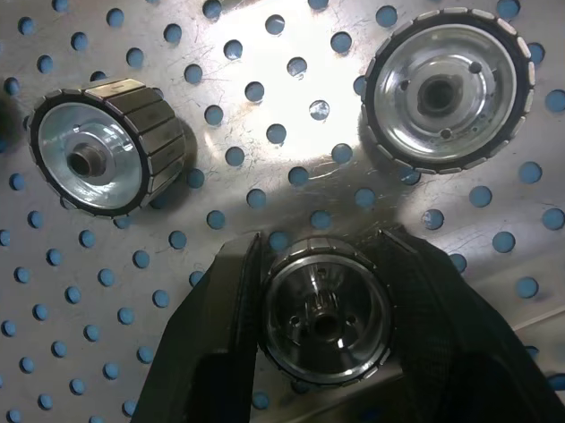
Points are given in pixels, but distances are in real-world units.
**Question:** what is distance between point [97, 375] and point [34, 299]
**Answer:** ~38 millimetres.

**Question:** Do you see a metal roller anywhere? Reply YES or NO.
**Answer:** YES.

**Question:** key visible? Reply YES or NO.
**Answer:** NO.

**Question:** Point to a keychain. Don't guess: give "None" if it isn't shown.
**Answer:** None

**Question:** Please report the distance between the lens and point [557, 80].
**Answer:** ~97 millimetres.

